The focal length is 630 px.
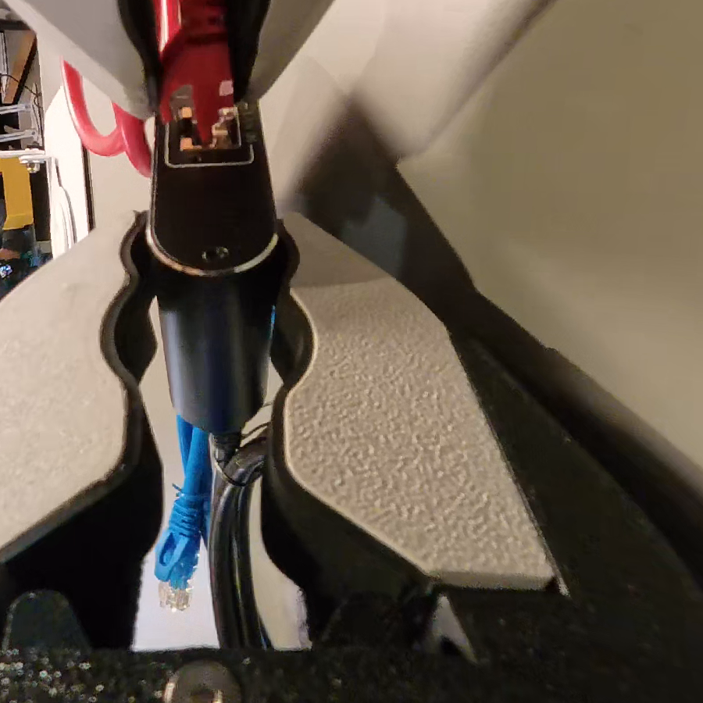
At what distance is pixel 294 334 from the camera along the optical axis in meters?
0.10

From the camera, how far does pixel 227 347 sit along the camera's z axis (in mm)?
111

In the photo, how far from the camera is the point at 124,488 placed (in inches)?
2.74

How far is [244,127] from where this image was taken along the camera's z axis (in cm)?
11.0

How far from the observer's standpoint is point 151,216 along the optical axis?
0.10 meters

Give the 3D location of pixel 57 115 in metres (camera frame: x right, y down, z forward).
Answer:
(-0.225, -0.181, 0.430)

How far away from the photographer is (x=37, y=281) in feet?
0.31

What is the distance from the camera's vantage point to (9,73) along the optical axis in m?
1.72

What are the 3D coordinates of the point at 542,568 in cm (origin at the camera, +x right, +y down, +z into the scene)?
(1.8, 2.1, 7.3)

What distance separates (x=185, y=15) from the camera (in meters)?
0.10

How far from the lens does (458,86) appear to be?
114 mm

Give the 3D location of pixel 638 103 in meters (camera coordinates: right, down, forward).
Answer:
(0.036, -0.033, 0.090)
